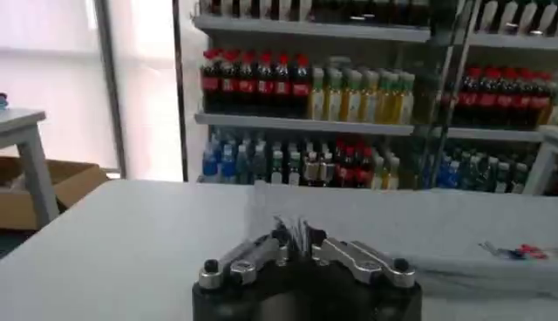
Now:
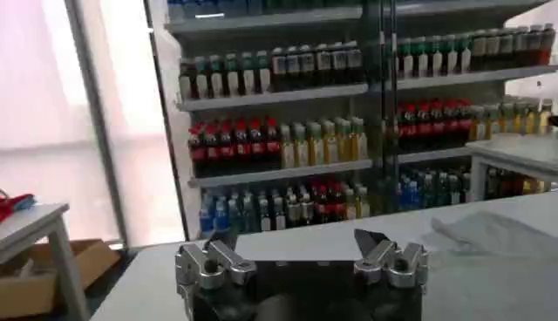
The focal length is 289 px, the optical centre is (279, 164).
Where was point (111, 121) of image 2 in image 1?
[119, 35]
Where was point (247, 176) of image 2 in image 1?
[264, 120]
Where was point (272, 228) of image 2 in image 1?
[283, 184]
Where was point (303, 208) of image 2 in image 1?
[322, 169]
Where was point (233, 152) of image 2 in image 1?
[252, 88]
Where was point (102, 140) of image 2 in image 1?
[107, 54]
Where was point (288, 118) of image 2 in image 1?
[323, 58]
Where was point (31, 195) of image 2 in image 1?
[4, 96]
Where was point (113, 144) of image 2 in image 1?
[119, 62]
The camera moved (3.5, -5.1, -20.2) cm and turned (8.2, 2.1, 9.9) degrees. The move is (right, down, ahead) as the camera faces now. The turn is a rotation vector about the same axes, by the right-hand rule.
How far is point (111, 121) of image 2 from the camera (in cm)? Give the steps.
In image 1: (119, 35)
Lens distortion: small
Corrected for the turn = (119, 35) rotated by (-8.2, -2.1, -9.9) degrees = (97, 108)
Parallax in x = 97 - 111 = -14 px
Pixels from centre = 97 - 279 = -182 px
Depth = (focal length * move right - pixels from centre * move ahead) / parallax = (289 * 3.5 - (-182) * (-20.2)) / (-14) = (1011.5 - 3676.4) / (-14) = -2664.9 / (-14) = 190.3 cm
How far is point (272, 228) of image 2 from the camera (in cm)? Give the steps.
In image 1: (283, 184)
Lens distortion: small
Corrected for the turn = (283, 184) rotated by (-8.2, -2.1, -9.9) degrees = (279, 226)
Parallax in x = 279 - 272 = 7 px, too small to triangulate
Estimated depth: about 146.7 cm
